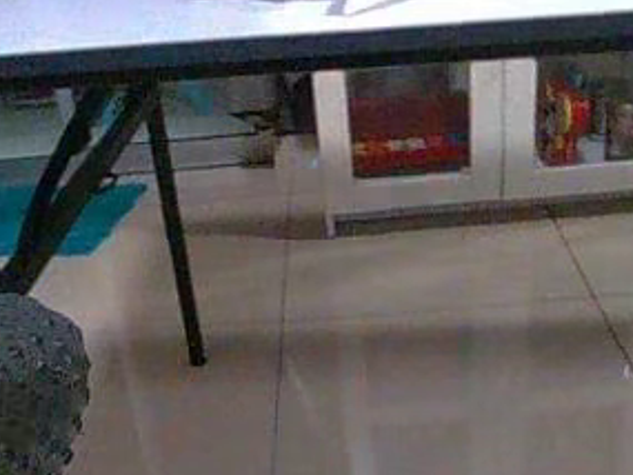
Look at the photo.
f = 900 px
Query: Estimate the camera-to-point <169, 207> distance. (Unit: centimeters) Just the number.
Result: 133
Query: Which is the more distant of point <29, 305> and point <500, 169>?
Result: point <500, 169>
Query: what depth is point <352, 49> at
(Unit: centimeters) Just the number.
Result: 61
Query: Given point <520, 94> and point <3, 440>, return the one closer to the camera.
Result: point <3, 440>
